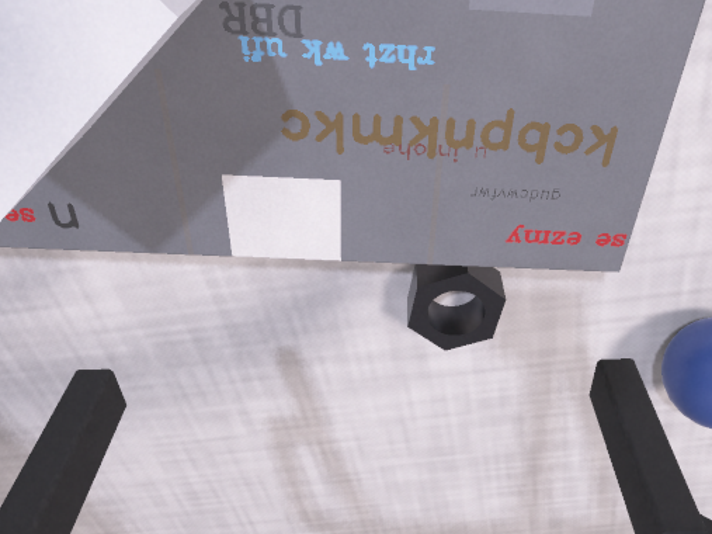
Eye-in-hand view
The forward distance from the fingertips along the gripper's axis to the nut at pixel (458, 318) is 86 mm.
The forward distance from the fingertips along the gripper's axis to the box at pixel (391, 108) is 55 mm.
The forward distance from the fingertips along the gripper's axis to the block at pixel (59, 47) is 10 mm.
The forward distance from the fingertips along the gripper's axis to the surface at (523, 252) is 54 mm.
